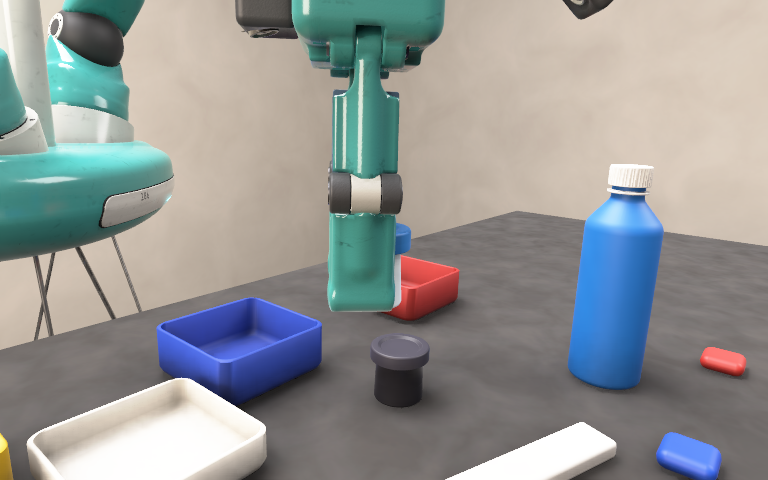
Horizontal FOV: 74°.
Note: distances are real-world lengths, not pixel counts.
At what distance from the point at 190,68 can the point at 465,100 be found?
1.570 m

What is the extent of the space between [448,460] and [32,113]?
60.9cm

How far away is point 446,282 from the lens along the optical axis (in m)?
0.513

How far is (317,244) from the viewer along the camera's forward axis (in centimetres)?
335.2

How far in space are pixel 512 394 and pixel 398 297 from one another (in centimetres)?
18.6

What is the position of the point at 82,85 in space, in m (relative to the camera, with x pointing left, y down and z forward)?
(0.467, -0.240, 0.789)

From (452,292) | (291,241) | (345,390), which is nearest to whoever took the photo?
(345,390)

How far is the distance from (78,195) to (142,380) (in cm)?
30.6

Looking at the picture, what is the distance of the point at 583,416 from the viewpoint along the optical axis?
0.338m

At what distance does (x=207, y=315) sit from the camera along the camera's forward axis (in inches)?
15.84

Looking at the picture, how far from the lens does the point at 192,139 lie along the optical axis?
2.542 meters

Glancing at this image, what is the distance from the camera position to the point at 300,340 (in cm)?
36.4

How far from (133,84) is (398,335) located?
7.718 ft

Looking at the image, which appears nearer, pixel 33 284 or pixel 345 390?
pixel 345 390

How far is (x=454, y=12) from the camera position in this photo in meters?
3.057

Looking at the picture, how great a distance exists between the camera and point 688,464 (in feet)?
0.911

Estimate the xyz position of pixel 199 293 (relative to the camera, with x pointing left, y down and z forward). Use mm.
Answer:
(986, 286, 2721)

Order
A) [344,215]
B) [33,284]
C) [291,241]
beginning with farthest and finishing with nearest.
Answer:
[291,241] > [33,284] > [344,215]

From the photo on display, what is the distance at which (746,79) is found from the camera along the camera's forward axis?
2.232m

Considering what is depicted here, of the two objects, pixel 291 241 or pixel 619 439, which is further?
pixel 291 241

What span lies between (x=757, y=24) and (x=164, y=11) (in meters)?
2.610

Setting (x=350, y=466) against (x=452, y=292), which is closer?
(x=350, y=466)

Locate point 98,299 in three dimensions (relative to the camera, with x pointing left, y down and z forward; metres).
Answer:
(1.299, 0.271, 2.317)
